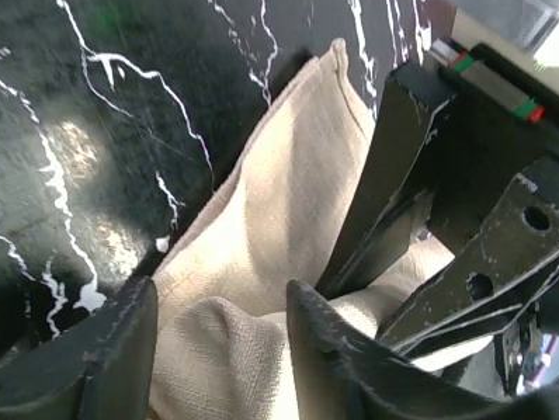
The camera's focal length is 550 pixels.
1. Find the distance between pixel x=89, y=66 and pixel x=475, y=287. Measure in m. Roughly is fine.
0.14
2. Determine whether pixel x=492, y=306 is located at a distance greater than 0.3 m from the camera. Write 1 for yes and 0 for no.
0
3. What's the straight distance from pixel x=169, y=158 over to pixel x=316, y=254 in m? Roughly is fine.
0.10
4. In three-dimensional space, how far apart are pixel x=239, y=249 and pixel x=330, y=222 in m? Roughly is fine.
0.06
